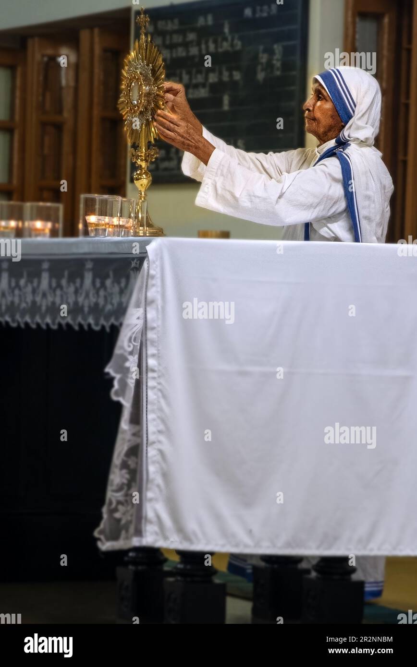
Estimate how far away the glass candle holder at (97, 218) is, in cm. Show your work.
Edge pixels: (100, 195), (100, 237)
True span ≈ 11.0 cm
Span in the image = 237 − 195 = 42 px
Focal length ≈ 1960 px
Distance = focal length × true span / span in the image = 1960 × 11.0 / 42 = 513.3 cm
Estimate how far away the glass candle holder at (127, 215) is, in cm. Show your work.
Edge pixels: (127, 198), (126, 237)
True span ≈ 10.3 cm
Span in the image = √((127 − 126)² + (237 − 198)²) = 39 px
Distance = focal length × true span / span in the image = 1960 × 10.3 / 39 = 517.6 cm
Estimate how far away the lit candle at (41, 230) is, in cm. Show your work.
Edge pixels: (28, 227), (52, 227)
True span ≈ 12.1 cm
Span in the image = 52 − 28 = 24 px
Distance = focal length × true span / span in the image = 1960 × 12.1 / 24 = 988.2 cm
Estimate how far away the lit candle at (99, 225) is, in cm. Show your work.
Edge pixels: (85, 220), (109, 220)
True span ≈ 6.3 cm
Span in the image = 109 − 85 = 24 px
Distance = focal length × true span / span in the image = 1960 × 6.3 / 24 = 514.5 cm
